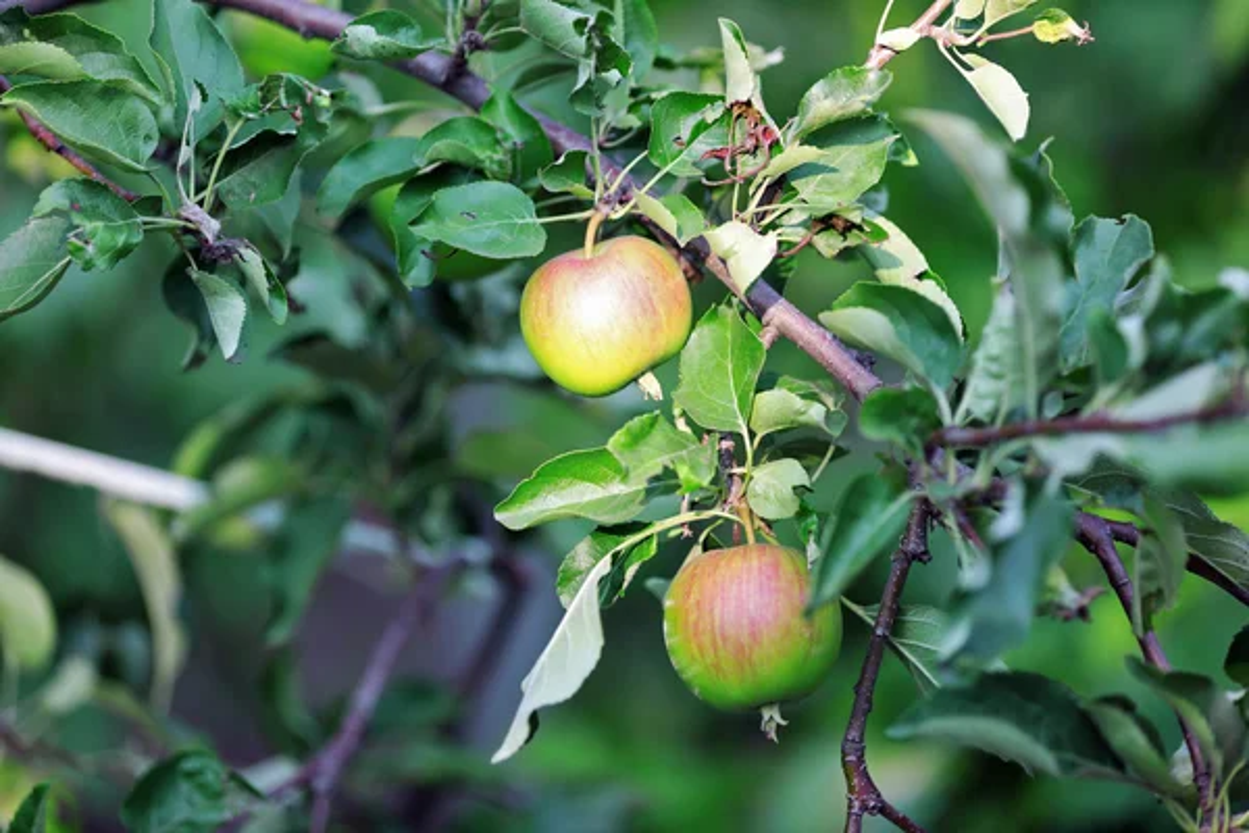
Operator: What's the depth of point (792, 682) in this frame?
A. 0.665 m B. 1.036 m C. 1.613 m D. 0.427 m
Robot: A.
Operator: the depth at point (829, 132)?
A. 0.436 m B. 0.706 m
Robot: B.
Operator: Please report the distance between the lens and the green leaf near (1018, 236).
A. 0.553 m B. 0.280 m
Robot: A.
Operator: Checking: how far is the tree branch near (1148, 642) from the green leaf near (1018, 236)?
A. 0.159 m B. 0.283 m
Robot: A.
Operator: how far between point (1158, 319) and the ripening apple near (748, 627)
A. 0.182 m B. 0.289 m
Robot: A.
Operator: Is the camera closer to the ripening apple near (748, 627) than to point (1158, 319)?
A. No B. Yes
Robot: A.
